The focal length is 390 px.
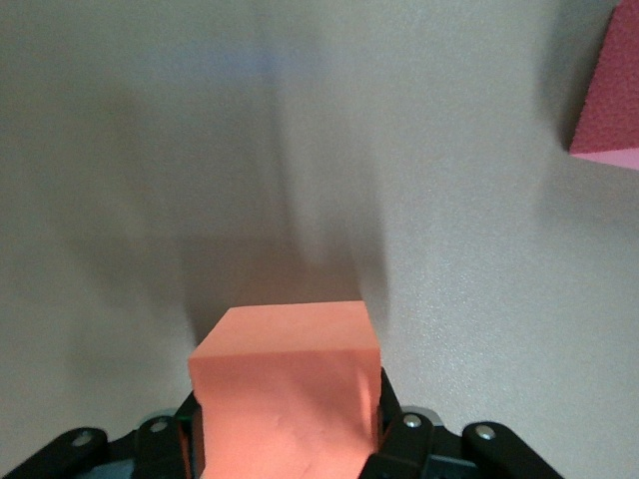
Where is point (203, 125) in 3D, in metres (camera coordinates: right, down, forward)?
(-0.051, -0.050, 0.167)

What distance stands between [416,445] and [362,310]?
0.07 metres

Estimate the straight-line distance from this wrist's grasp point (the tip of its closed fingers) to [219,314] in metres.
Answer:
0.05

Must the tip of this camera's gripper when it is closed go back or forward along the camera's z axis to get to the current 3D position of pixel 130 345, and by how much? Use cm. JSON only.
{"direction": "forward", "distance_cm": 2.0}

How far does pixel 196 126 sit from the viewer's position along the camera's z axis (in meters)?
0.17

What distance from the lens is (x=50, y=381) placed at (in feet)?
0.62

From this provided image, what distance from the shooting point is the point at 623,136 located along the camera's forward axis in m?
0.13

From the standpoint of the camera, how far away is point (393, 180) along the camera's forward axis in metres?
0.17

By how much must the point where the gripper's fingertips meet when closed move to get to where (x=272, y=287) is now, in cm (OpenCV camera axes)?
(-1.2, -3.8, 1.3)

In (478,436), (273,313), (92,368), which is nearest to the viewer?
(478,436)

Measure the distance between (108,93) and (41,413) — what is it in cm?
15.9

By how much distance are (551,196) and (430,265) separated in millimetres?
60

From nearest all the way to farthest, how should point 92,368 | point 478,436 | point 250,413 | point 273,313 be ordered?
point 478,436 → point 250,413 → point 273,313 → point 92,368

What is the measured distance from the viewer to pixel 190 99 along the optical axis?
6.53 inches

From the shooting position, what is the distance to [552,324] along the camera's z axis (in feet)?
0.58

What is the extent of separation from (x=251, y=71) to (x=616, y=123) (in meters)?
0.14

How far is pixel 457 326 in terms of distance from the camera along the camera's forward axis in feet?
0.58

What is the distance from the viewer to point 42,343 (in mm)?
185

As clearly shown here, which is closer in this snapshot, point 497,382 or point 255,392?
point 255,392

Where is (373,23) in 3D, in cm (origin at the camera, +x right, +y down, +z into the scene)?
(2.2, -9.0, 15.9)

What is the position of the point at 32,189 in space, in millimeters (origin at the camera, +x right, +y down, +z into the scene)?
(-132, -24, 174)

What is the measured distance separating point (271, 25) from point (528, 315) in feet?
0.56

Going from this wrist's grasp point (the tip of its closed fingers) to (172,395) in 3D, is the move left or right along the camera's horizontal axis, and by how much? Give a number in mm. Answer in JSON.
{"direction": "left", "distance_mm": 62}

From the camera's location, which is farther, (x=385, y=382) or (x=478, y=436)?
(x=385, y=382)

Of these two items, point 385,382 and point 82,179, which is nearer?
point 385,382

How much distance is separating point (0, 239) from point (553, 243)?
0.828 ft

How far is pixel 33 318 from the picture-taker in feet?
0.60
